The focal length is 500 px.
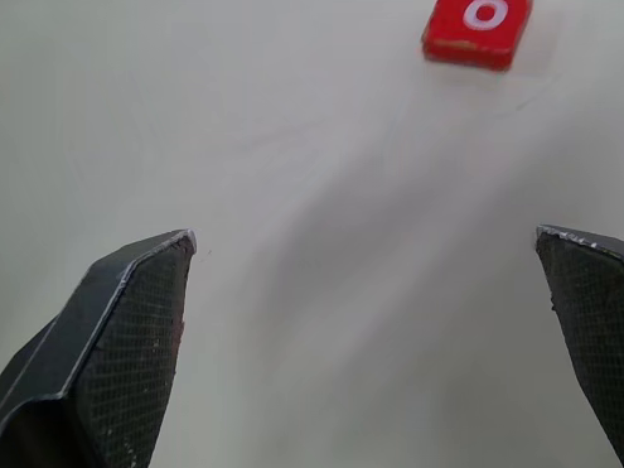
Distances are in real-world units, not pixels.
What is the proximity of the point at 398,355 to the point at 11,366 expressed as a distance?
90 mm

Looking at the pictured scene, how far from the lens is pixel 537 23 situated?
15.6 centimetres

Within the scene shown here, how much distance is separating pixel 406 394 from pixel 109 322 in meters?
0.08

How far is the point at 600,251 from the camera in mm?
78

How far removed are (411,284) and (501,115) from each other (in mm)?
60

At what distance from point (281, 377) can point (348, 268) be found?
0.116 feet

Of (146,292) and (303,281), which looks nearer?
(146,292)

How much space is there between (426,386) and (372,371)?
14 millimetres

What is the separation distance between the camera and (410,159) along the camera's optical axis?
15.2 cm

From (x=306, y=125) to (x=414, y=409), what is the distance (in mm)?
97

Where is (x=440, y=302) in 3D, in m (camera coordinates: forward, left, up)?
(0.130, -0.034, -0.018)

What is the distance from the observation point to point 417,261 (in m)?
0.14

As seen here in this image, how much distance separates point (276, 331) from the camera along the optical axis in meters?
0.14

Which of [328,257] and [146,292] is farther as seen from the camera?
[328,257]

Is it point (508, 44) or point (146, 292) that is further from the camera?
point (508, 44)

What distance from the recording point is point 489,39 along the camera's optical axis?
15.4cm

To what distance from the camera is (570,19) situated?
15.3 cm

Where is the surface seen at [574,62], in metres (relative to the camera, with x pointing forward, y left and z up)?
(0.147, -0.080, 0.053)

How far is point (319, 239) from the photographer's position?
0.495 feet

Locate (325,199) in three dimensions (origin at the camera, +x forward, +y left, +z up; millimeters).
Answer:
(156, -4, 11)

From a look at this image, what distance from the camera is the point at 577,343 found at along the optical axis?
85mm
